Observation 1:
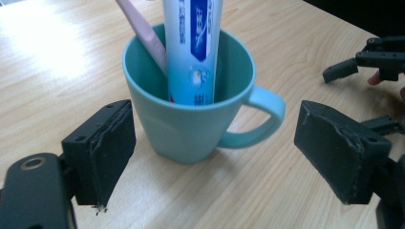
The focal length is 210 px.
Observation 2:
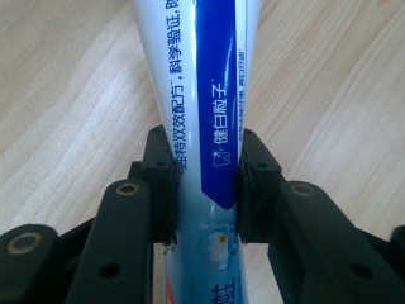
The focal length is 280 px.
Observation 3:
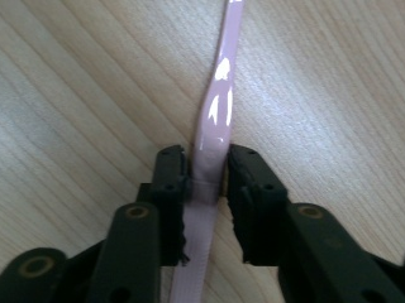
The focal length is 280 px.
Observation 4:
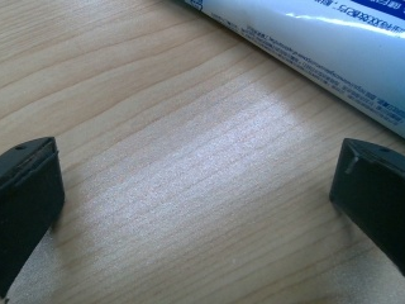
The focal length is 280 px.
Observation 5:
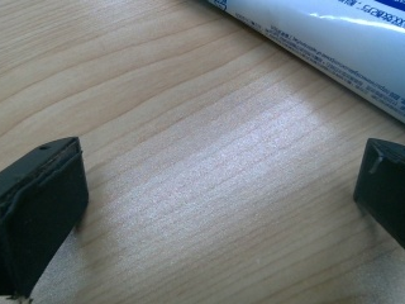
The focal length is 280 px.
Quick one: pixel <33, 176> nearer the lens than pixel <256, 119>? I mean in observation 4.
yes
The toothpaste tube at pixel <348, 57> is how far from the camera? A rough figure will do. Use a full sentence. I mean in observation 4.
Along the camera's viewing axis, the toothpaste tube at pixel <348, 57> is 10 cm out.
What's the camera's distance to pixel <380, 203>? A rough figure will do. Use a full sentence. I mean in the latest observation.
The camera is separated from pixel <380, 203> by 7 cm.
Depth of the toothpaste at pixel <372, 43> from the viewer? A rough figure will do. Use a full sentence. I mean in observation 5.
The distance between the camera and the toothpaste at pixel <372, 43> comes out to 9 cm.
